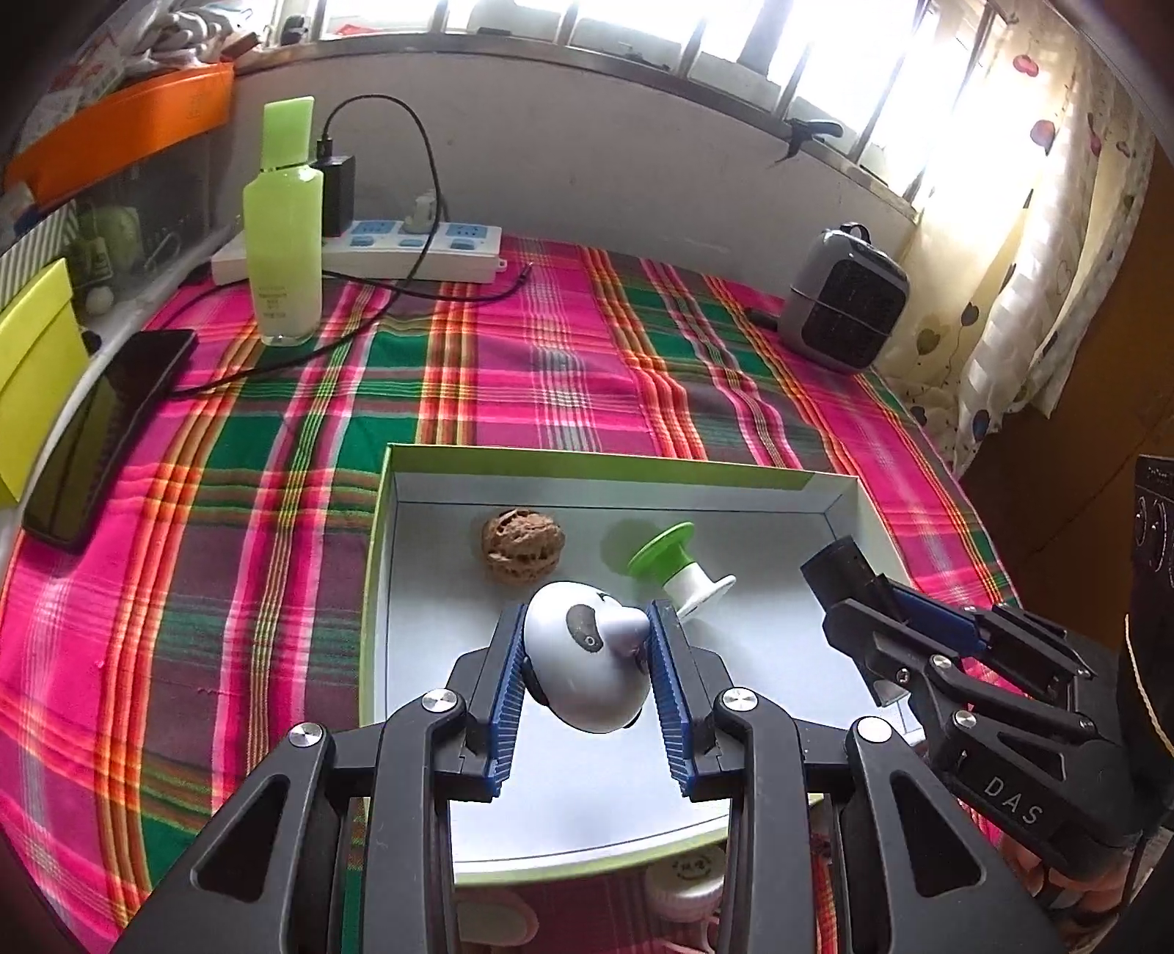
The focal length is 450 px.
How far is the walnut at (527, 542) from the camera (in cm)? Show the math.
Real size ≈ 3.0 cm
Opposite edges: (485, 563), (558, 527)
Size in the image = sqrt((558 - 485)^2 + (563 - 527)^2) = 81 px
Distance from the camera = focal length * real size / size in the image = 450 * 3.0 / 81 = 16.7 cm
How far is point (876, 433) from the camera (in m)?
0.345
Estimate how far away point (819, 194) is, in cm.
44.8
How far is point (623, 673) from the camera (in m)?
0.107
